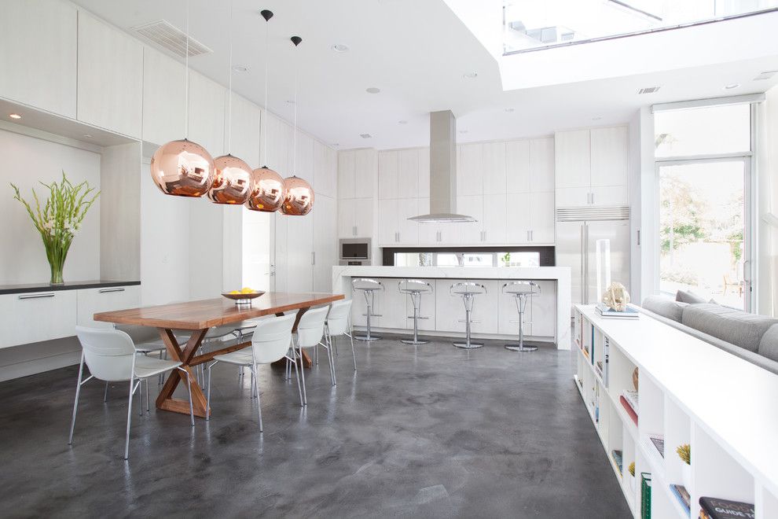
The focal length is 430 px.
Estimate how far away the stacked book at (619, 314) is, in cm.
281.9
